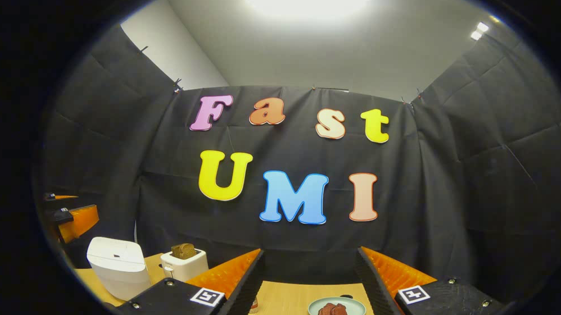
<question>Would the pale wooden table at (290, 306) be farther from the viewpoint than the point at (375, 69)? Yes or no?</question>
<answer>no</answer>
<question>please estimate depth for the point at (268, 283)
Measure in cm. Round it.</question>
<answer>about 64 centimetres</answer>
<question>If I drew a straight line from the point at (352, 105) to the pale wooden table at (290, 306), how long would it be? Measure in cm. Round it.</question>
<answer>about 133 centimetres</answer>
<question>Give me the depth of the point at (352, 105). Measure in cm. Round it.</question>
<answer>about 114 centimetres</answer>
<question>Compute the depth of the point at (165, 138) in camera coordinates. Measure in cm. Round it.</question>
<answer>about 118 centimetres</answer>
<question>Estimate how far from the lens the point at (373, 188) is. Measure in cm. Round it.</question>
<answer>about 90 centimetres</answer>
